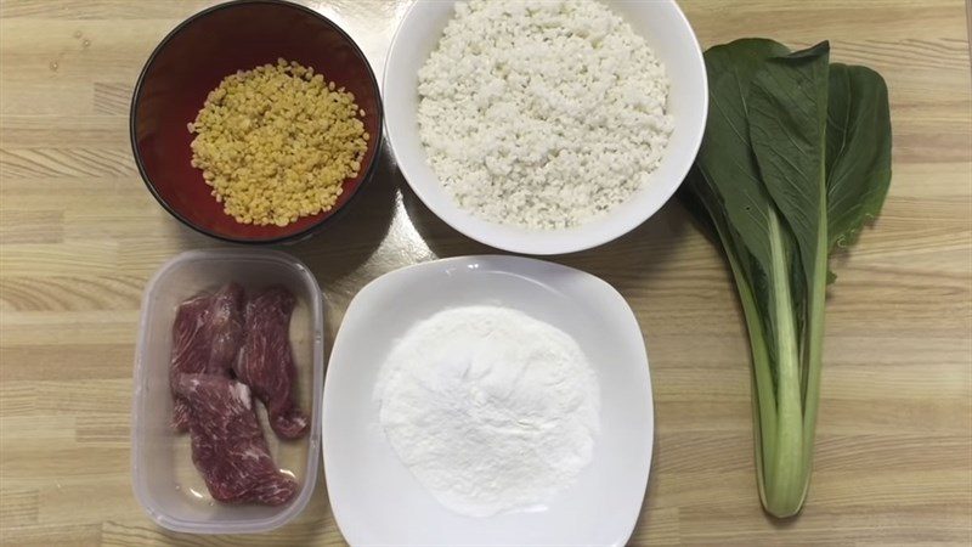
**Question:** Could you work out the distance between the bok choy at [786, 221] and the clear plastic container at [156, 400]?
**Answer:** 15.3 in

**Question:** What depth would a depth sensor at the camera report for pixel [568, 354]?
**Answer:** 23.9 in

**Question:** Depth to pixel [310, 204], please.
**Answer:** 23.5 in

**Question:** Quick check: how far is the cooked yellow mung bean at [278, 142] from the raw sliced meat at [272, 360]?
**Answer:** 5.0 in

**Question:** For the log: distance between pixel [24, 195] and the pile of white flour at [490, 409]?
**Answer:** 12.4 in

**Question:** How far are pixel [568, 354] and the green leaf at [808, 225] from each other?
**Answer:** 6.2 in

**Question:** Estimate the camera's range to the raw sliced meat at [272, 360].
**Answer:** 24.0 in

